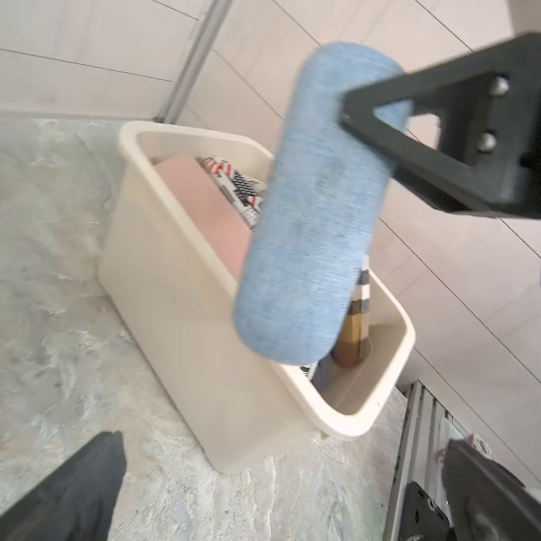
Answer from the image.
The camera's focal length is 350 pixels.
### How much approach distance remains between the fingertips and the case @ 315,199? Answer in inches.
4

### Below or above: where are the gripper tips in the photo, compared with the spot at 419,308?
below

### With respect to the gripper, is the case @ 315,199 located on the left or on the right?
right

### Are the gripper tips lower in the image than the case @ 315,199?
yes

